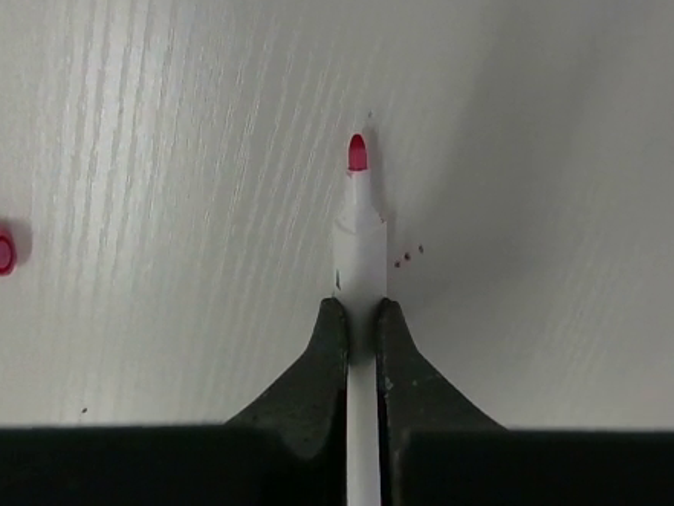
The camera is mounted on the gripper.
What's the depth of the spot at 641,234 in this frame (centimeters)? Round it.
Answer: Roughly 14 cm from the viewpoint.
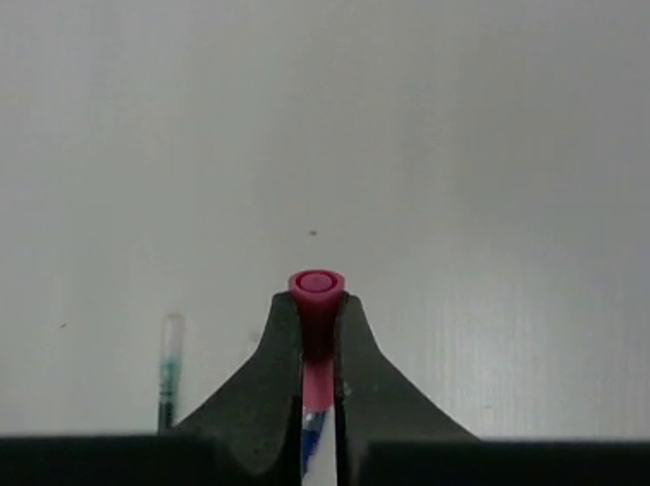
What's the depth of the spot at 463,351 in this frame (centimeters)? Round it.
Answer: Roughly 35 cm from the viewpoint.
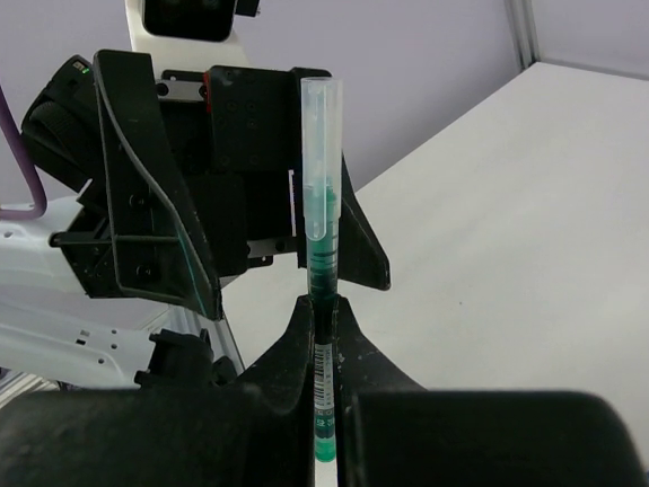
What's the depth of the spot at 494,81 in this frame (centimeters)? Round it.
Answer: Roughly 84 cm from the viewpoint.
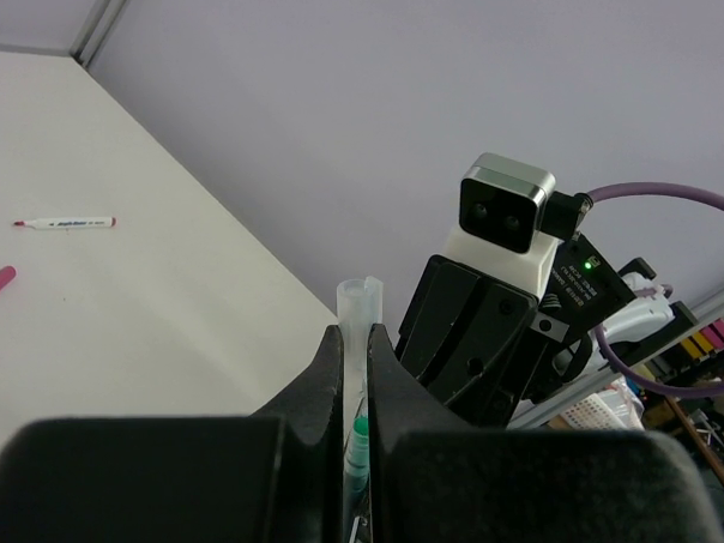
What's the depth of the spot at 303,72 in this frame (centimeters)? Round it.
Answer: Roughly 76 cm from the viewpoint.
